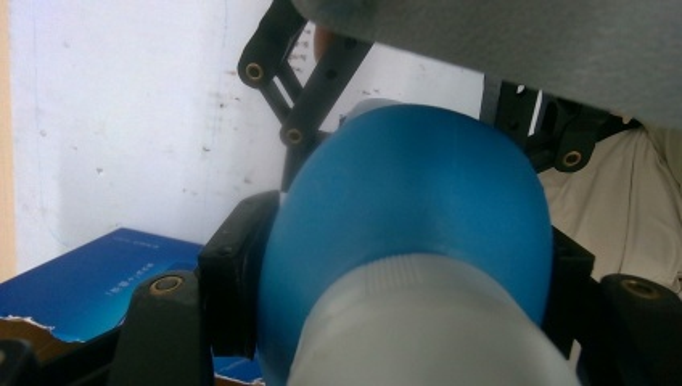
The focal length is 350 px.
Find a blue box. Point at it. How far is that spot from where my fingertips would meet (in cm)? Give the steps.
Where the fingertips would meet: at (371, 216), depth ≈ 11.4 cm
Blue box: at (87, 274), depth ≈ 28.1 cm
Ahead = object depth − fingertip depth = 28.1 − 11.4 = 16.7 cm
Right of the fingertips ≈ -21.5 cm
Down from the fingertips ≈ 5.8 cm
Total distance = √(ahead² + right² + down²) = √(16.7² + (-21.5)² + 5.8²) = 27.8 cm
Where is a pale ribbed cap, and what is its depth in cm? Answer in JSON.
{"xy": [419, 322], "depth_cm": 4.7}
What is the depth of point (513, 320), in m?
0.05
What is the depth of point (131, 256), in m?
0.32
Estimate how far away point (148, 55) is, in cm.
32.9
